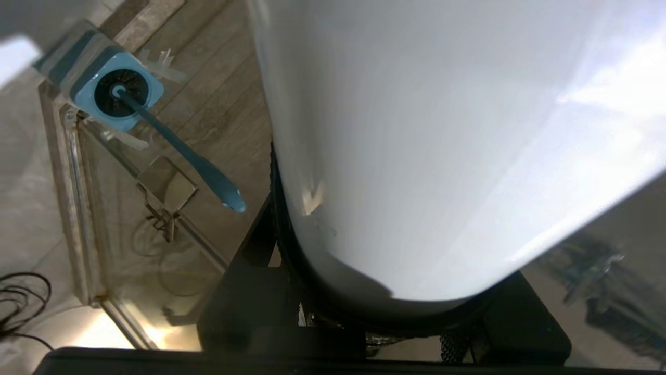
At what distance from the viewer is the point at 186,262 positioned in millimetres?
1101

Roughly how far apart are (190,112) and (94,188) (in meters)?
0.272

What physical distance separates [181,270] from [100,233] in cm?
36.5

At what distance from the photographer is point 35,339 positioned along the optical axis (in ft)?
2.721

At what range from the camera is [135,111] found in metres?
0.528

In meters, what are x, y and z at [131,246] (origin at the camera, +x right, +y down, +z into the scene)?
(-0.554, 0.156, 0.914)

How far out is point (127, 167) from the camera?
0.532m

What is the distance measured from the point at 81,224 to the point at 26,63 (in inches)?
13.61

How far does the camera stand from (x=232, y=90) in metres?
0.901

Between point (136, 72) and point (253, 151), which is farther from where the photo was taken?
point (253, 151)

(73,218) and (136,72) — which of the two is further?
(73,218)

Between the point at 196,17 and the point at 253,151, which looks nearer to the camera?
the point at 196,17

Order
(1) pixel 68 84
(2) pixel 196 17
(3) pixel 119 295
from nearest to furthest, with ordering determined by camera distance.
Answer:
(1) pixel 68 84 → (2) pixel 196 17 → (3) pixel 119 295

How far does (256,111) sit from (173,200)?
1.916 feet

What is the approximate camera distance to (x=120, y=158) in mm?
542

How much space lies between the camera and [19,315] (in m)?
0.770

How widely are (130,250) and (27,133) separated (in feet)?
1.405

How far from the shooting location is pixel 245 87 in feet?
3.056

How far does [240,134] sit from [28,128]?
508mm

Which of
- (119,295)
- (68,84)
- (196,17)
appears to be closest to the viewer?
(68,84)

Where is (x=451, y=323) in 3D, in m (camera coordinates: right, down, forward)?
(0.027, 0.031, 0.078)

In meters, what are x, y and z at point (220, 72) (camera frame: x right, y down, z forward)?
(-0.282, -0.289, 0.831)

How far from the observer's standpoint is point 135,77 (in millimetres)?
502
